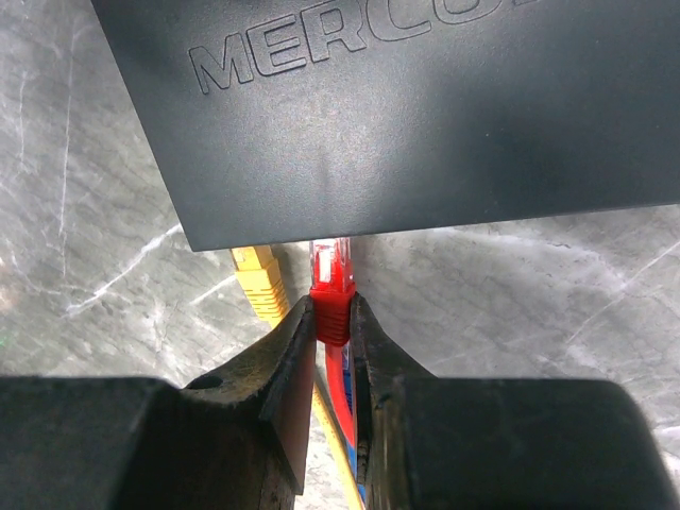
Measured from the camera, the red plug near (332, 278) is 13.3 centimeters away.
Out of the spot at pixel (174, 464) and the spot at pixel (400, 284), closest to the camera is the spot at pixel (174, 464).
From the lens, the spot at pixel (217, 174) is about 11.7 centimeters away.
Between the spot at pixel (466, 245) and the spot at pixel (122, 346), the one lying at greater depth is the spot at pixel (122, 346).
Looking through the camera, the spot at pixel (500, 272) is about 13.1 centimeters away.
